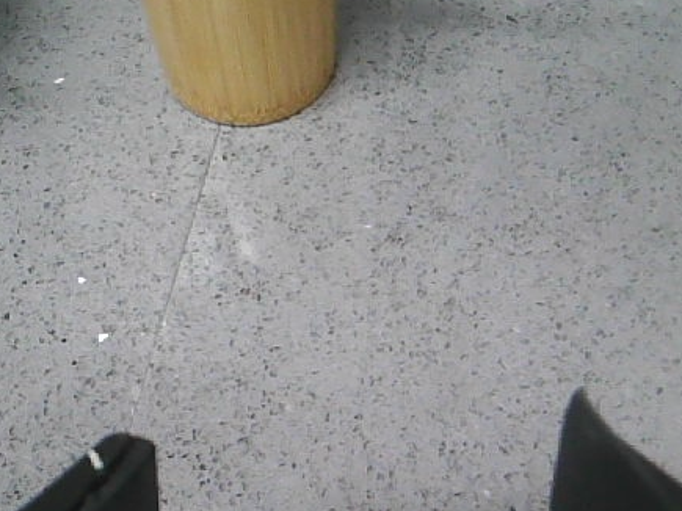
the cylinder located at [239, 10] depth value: 0.29 m
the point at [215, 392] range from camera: 0.28 m
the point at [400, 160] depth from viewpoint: 0.33 m
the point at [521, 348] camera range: 0.29 m
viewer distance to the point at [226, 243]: 0.31 m
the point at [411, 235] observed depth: 0.31 m
